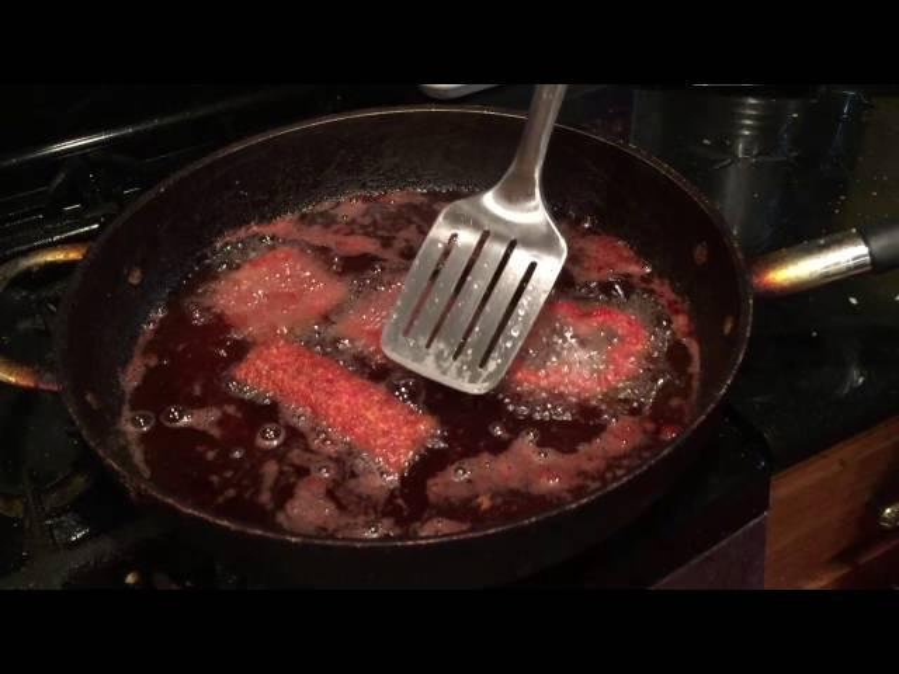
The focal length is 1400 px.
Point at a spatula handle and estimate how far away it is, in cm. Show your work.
Position in the image: (533, 146)
Edge pixels: (513, 202), (554, 84)
Span in pixels = √((554 − 513)² + (202 − 84)²) = 125 px
Physical span ≈ 5.8 cm
Depth = focal length × physical span / span in pixels = 1400 × 5.8 / 125 = 65.0 cm
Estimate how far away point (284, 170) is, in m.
0.74
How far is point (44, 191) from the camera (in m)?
0.76
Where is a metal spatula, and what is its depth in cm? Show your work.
Position in the image: (482, 273)
Edge pixels: (434, 379), (563, 84)
Span in pixels = √((563 − 434)² + (379 − 84)²) = 322 px
Physical span ≈ 15.0 cm
Depth = focal length × physical span / span in pixels = 1400 × 15.0 / 322 = 65.2 cm
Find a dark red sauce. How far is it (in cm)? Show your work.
Position in the image: (455, 445)
Edge pixels: (127, 386), (696, 378)
Span in pixels = √((696 − 127)² + (386 − 378)²) = 569 px
Physical span ≈ 26.2 cm
Depth = focal length × physical span / span in pixels = 1400 × 26.2 / 569 = 64.5 cm
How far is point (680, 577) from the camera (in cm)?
60.9
